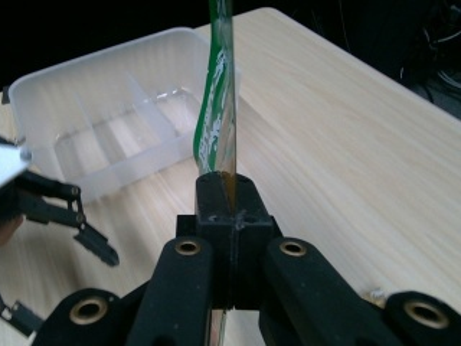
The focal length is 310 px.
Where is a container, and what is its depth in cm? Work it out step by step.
Position in the image: (105, 108)
Opposite edges: (101, 51), (143, 176)
Span in the image = sqrt((143 - 101)^2 + (176 - 51)^2) = 132 px
Real span: about 16.5 cm
Distance from the camera = focal length * real span / span in the image = 310 * 16.5 / 132 = 38.8 cm
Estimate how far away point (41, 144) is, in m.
0.38
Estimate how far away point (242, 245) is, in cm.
7.6
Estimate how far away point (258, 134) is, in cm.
41.0
